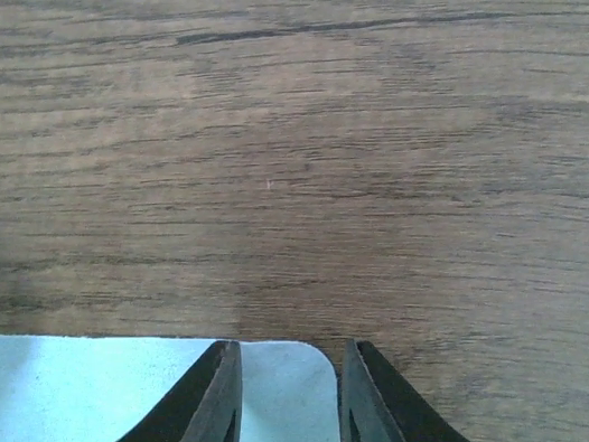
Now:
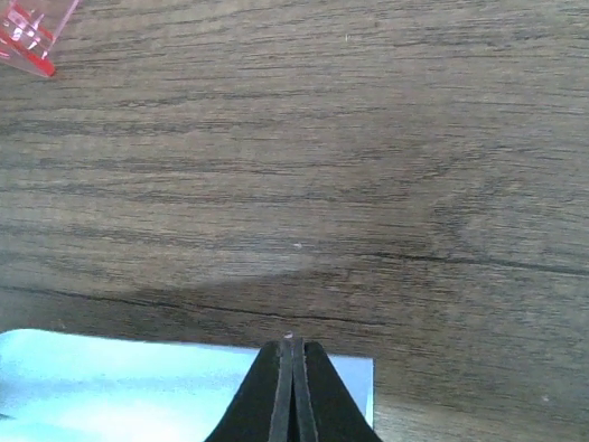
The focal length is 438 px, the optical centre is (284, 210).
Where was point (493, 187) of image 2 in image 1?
[467, 386]
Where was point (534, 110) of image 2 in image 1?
[513, 286]
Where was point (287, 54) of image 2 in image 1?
[190, 204]
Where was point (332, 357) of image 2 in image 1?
on the gripper
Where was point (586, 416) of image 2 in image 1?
out of view
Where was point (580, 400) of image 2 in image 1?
out of view
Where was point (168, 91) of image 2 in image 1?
[29, 251]
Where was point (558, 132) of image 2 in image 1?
[542, 315]
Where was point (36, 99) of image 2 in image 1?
out of view
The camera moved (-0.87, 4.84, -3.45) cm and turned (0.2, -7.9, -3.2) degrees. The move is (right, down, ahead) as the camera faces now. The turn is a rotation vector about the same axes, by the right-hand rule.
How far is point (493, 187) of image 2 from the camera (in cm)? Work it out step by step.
In image 1: (467, 386)
Lens distortion: small
With the camera's turn undone = (467, 386) rotated by (-0.2, 7.9, 3.2) degrees = (532, 413)
Disparity in y = 413 - 187 = 226 px
Pixels from centre = 413 - 210 = 203 px
Depth = (focal length · move down - pixels from centre · move ahead) / disparity = (438 · 4.84 - 203 · (-3.45)) / 226 = (2119.92 - (-700.35)) / 226 = 2820.27 / 226 = 12.5 cm
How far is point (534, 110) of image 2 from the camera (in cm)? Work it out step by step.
In image 1: (513, 286)
Lens distortion: small
With the camera's turn undone = (513, 286) rotated by (-0.2, 7.9, 3.2) degrees = (591, 310)
Disparity in y = 310 - 110 = 200 px
Pixels from centre = 310 - 210 = 100 px
Depth = (focal length · move down - pixels from centre · move ahead) / disparity = (438 · 4.84 - 100 · (-3.45)) / 200 = (2119.92 - (-345)) / 200 = 2464.92 / 200 = 12.3 cm
